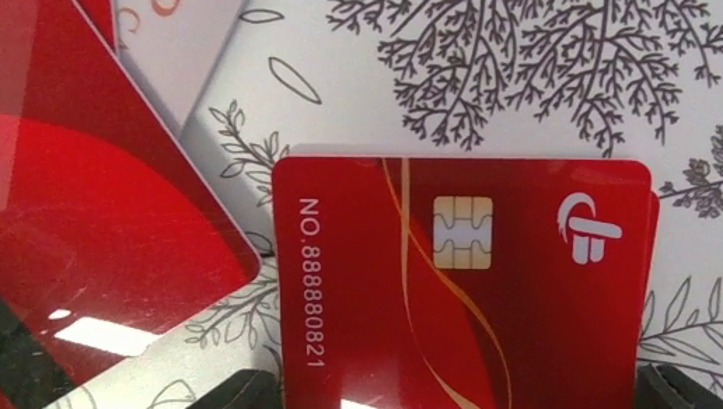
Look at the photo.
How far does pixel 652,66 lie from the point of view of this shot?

Around 7.7 cm

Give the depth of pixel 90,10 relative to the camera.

Around 8.6 cm

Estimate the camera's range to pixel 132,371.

Around 10.3 cm

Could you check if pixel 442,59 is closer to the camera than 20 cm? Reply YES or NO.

YES

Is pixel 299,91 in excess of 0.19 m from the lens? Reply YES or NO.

NO

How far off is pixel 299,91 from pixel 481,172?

Around 2.8 cm

